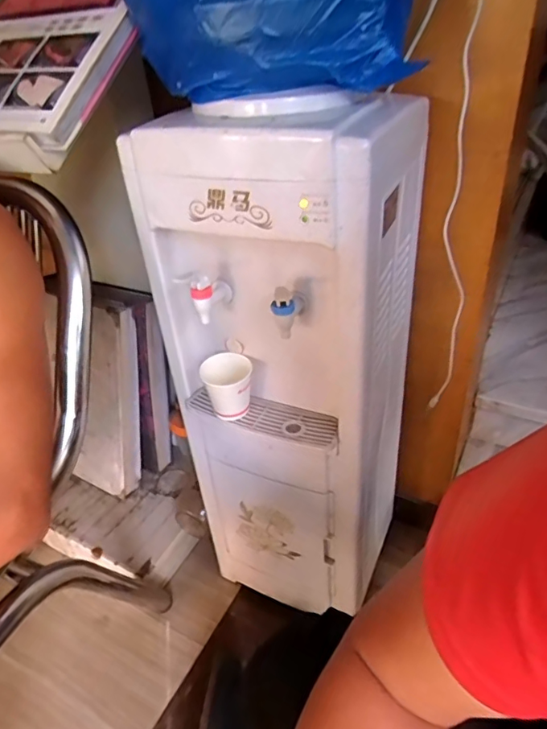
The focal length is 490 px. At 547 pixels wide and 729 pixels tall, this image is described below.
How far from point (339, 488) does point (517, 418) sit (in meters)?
0.556

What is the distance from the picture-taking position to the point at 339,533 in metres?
0.756

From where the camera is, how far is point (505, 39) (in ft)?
1.908

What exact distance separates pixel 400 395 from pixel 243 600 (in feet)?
1.663

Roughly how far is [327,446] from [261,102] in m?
0.402

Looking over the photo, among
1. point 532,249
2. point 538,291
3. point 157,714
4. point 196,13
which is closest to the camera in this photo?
point 196,13

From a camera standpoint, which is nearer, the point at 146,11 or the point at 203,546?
the point at 146,11

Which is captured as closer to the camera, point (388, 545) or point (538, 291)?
point (388, 545)

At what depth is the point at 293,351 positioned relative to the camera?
24.15 inches

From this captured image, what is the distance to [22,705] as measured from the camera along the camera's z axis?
2.805 ft

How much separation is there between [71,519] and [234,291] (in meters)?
0.723

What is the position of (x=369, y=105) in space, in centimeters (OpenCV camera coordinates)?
(10.4, -27.9, 53.1)

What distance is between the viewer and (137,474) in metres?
1.106

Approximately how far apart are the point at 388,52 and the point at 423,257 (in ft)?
1.148

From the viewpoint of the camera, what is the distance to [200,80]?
462 mm

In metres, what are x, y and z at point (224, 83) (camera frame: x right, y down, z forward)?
(-0.045, -0.262, 0.460)

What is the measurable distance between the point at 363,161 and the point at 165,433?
2.828ft

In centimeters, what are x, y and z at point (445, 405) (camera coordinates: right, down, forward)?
(32.6, 7.7, 93.4)

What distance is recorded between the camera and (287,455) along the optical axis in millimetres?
685

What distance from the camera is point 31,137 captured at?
0.515 m

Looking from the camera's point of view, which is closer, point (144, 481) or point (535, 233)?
point (144, 481)

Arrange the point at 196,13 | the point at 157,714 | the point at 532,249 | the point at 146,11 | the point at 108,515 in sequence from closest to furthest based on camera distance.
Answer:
1. the point at 196,13
2. the point at 146,11
3. the point at 157,714
4. the point at 108,515
5. the point at 532,249

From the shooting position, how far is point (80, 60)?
1.738 ft
